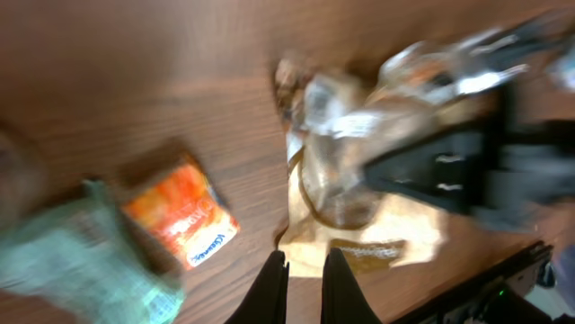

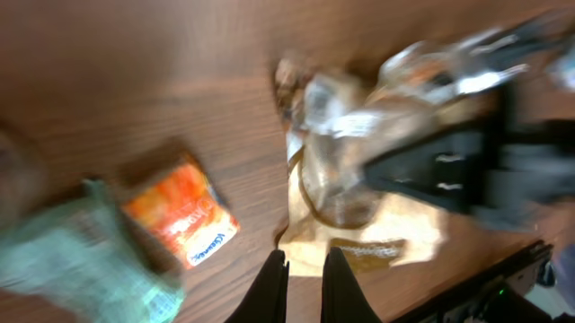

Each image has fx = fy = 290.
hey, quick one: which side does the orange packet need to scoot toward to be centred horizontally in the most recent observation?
Right
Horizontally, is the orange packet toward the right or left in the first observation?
Left
